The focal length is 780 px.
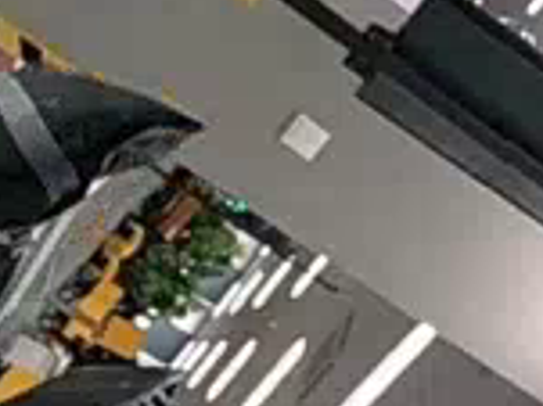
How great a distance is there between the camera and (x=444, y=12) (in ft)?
5.330

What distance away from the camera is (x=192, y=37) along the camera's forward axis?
2453 mm

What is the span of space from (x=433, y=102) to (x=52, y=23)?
4.615 feet

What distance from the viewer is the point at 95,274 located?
31.198 ft

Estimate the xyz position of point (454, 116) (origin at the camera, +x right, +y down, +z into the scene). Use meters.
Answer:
(0.385, -0.182, 1.604)

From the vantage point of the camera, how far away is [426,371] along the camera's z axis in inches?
183.34

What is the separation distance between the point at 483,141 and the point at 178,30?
1.174 metres

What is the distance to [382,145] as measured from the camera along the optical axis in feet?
8.026

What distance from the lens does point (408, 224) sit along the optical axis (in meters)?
2.541

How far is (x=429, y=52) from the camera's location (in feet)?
5.346

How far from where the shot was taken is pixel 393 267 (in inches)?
103.22

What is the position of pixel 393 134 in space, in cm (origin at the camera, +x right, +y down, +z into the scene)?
(38.4, -21.4, 242.6)

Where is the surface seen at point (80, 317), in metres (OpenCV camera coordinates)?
(-2.033, 1.273, 9.593)

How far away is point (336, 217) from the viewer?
2594 mm

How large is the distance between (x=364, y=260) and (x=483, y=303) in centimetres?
43.2

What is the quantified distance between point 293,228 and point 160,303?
7.220 metres
